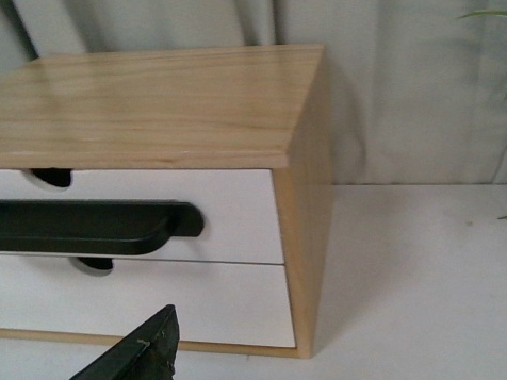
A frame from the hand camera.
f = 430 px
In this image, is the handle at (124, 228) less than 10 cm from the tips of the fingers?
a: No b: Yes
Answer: a
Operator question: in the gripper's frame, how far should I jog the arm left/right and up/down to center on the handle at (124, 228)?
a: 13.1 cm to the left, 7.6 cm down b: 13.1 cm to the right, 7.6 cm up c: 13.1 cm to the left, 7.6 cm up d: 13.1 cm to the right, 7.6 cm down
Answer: a
